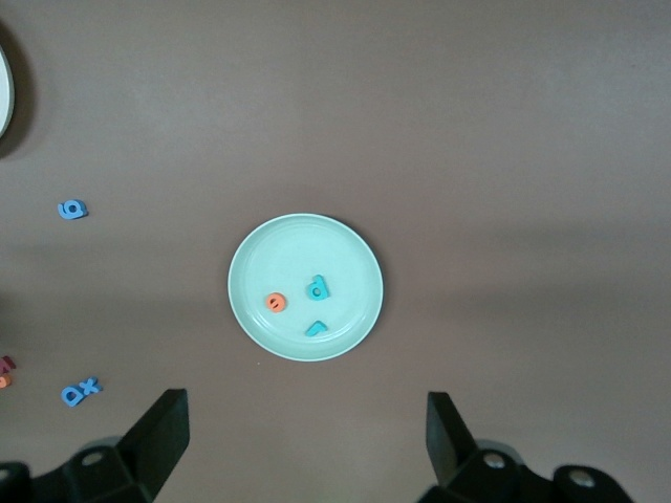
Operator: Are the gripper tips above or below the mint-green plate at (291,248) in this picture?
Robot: below
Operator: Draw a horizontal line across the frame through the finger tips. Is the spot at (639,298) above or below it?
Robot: above
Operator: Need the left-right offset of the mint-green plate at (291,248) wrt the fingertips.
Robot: left 4.5 cm
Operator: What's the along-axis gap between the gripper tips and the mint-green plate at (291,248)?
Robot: 36.8 cm
